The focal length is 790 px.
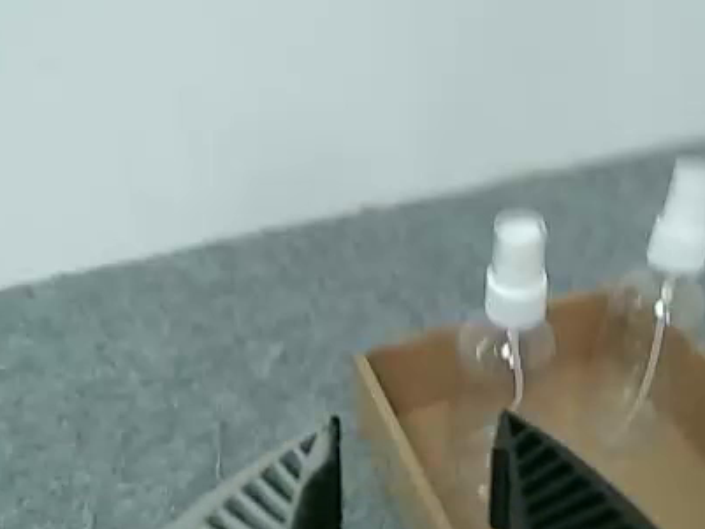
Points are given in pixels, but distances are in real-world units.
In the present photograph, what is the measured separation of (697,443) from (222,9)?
1.014ft

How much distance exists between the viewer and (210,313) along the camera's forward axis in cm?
39.9

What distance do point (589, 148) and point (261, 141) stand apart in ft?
0.726

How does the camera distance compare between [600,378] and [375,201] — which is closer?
[600,378]

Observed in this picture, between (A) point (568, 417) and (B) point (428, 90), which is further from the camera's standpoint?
(B) point (428, 90)

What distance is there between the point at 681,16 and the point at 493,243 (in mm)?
199

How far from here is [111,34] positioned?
413 mm

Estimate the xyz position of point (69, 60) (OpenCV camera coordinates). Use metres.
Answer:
(-0.140, -0.101, 0.416)

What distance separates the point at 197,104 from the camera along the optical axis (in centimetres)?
44.4

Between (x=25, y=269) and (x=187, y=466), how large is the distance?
0.199 meters

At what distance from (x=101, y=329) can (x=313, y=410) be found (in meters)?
0.118

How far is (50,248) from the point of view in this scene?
472mm

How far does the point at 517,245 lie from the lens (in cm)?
26.3

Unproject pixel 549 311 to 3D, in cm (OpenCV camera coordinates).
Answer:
(8.8, 2.1, 34.8)

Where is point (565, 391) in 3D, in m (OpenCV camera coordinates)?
(0.097, 0.058, 0.353)

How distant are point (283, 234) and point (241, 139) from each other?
64 mm

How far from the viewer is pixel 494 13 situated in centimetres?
45.4

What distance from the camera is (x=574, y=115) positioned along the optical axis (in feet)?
1.669

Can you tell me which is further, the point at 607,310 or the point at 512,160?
the point at 512,160

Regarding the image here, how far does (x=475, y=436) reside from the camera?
13.34 inches

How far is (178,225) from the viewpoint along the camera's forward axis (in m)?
0.483
